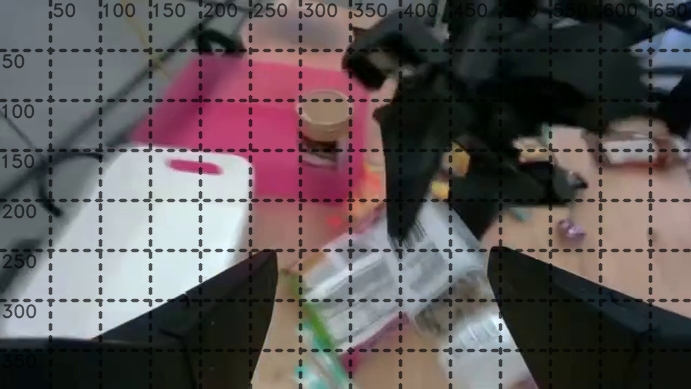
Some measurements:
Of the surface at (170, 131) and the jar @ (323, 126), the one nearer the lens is the jar @ (323, 126).
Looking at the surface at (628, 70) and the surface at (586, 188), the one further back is the surface at (586, 188).
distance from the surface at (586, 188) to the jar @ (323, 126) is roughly 364 millimeters
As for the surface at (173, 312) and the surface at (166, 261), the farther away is the surface at (166, 261).
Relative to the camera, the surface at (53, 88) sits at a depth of 1761 millimeters.
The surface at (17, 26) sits 2061 millimeters from the camera.
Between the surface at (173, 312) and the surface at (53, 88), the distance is 2316 millimeters.
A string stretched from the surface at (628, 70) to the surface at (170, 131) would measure 460 millimeters.
